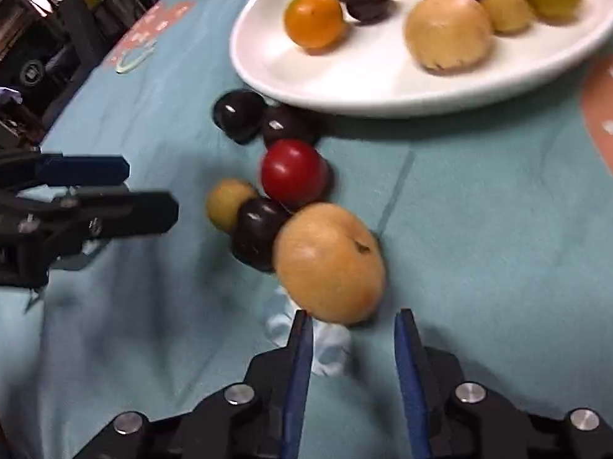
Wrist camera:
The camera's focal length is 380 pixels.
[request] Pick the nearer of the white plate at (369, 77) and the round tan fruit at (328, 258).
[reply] The round tan fruit.
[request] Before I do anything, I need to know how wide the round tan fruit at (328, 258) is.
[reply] About 0.035 meters across.
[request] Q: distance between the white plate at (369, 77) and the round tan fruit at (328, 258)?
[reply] Just about 0.122 meters.
